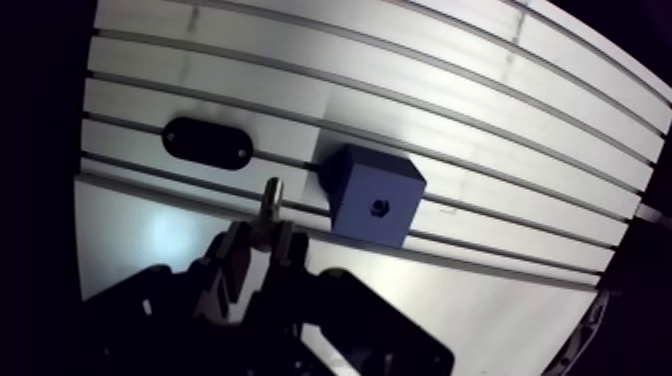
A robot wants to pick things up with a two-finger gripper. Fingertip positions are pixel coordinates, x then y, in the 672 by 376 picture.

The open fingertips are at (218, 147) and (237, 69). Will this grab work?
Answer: No

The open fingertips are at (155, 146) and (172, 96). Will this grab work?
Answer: No

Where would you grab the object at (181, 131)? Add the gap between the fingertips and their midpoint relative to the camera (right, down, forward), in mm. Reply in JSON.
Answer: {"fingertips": [[200, 171], [217, 110]], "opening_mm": 72, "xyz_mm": [-134, -62, 398]}

